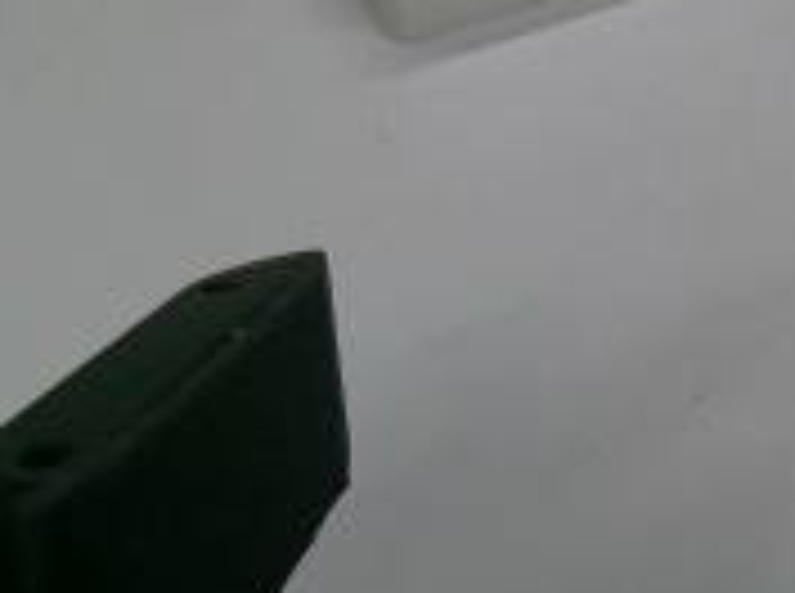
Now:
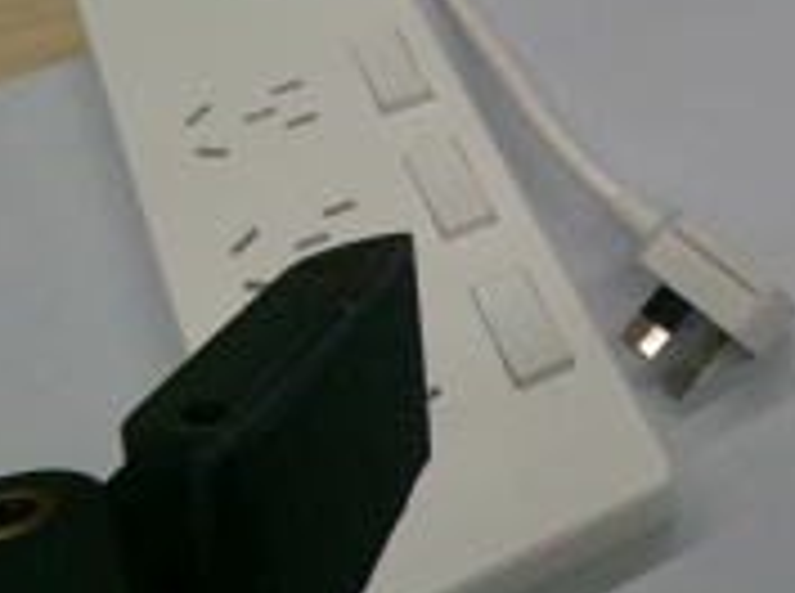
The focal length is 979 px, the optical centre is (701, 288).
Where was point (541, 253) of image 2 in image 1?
out of view
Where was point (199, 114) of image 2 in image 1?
out of view
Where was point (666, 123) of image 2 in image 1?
out of view
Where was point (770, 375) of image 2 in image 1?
out of view
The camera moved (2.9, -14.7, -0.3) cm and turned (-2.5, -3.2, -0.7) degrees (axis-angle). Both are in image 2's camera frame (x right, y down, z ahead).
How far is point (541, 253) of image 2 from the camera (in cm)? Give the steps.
In image 1: out of view, so can't triangulate
Depth by eye ≈ 23.8 cm
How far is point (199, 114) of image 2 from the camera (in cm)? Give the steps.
In image 1: out of view, so can't triangulate
Depth by eye ≈ 25.4 cm
